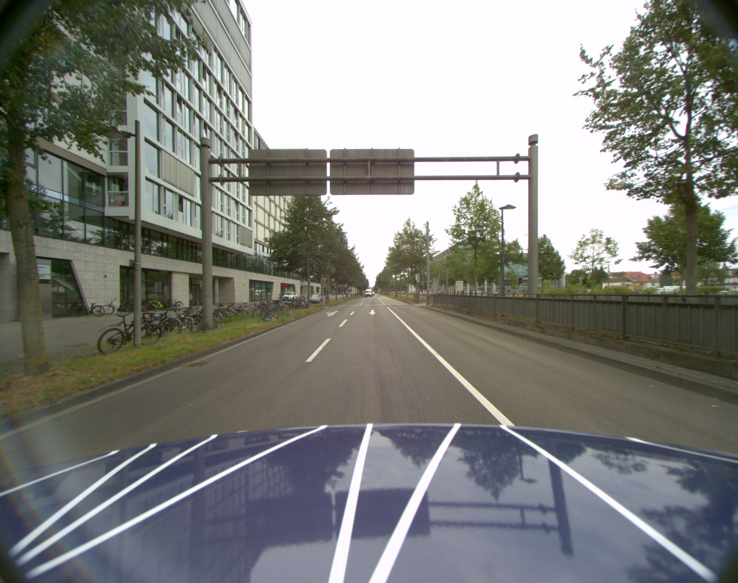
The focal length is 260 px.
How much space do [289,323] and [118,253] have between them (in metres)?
16.1

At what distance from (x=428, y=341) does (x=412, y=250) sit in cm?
2905

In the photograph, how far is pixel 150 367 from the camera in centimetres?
564

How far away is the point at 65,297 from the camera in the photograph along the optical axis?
56.7ft

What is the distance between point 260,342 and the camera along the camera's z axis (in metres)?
9.33

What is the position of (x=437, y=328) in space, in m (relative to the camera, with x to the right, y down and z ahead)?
(2.97, 1.48, 11.42)

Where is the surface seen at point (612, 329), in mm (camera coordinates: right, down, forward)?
(5258, 770, 5636)

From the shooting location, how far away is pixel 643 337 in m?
4.98

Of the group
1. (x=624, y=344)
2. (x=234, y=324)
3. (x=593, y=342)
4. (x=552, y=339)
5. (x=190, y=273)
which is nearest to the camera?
(x=624, y=344)

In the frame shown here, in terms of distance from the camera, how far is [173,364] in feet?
19.9

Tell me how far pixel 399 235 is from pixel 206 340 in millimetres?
29572

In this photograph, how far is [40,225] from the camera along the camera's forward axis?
49.3 ft

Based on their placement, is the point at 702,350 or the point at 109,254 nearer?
the point at 702,350

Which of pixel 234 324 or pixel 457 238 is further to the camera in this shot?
pixel 457 238

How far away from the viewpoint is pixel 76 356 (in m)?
7.66

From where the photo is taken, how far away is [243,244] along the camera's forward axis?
3400cm

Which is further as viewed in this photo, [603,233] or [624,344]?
[603,233]

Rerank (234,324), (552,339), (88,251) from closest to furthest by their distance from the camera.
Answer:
(552,339) < (234,324) < (88,251)

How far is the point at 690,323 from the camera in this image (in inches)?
167

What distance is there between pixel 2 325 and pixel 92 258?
19.7 feet

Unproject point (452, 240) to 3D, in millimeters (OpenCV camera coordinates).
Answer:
(4541, -2977, 14347)

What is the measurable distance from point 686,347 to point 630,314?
1019mm

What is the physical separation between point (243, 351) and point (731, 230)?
3750 cm
